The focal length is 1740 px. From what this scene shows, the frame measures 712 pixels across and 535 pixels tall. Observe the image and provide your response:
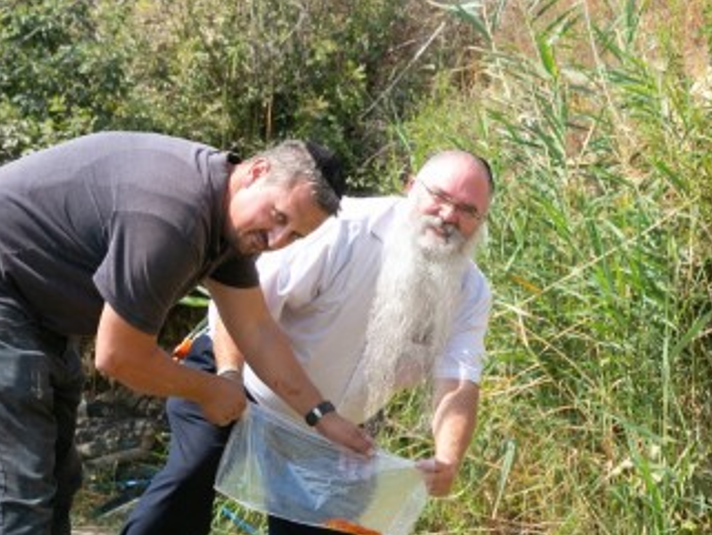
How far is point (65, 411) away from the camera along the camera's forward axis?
167 inches

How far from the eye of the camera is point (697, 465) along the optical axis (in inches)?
277

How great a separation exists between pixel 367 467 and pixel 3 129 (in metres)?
3.74

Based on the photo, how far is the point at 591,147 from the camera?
810cm

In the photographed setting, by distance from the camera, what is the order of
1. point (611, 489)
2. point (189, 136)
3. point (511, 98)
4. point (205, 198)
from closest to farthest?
point (205, 198) < point (611, 489) < point (511, 98) < point (189, 136)

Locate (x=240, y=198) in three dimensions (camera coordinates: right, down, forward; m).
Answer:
(-0.26, -0.15, 3.89)

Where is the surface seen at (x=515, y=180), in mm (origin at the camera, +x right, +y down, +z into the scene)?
(729, -393, 7948)

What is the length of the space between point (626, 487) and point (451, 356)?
278 centimetres

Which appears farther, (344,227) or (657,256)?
(657,256)

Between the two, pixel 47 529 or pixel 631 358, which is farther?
pixel 631 358

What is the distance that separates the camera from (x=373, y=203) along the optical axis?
4.59m

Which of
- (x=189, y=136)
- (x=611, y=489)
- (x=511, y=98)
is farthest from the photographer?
(x=189, y=136)

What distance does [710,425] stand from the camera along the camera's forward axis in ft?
23.7

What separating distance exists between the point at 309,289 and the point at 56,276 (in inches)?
29.4

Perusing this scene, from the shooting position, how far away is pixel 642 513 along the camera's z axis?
7121 mm

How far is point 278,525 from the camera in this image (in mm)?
4578

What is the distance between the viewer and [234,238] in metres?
3.92

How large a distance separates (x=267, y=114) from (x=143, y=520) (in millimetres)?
6068

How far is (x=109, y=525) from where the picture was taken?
8671 mm

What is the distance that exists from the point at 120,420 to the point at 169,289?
5.99 metres

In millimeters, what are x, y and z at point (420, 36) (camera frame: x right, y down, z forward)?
(424, -1515, 11509)

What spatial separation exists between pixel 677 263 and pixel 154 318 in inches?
153

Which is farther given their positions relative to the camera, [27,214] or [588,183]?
[588,183]
